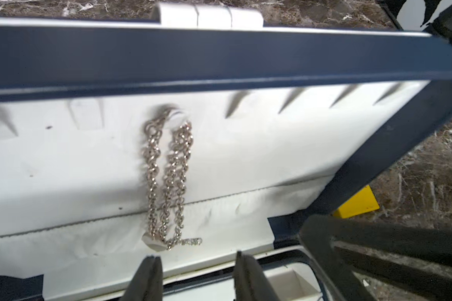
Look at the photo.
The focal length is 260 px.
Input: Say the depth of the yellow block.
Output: Looking through the camera, the yellow block is about 31.2 cm away.
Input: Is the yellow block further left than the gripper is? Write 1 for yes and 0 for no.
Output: 0
